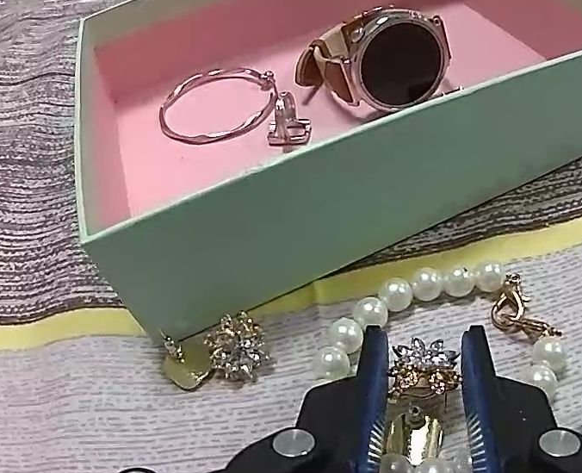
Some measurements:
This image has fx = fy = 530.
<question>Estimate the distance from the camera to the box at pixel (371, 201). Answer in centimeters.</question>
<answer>14.5 cm</answer>
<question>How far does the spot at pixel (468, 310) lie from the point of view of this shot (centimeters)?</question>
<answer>14.3 cm</answer>
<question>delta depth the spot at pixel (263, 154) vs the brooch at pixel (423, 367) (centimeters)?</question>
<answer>7.8 cm</answer>
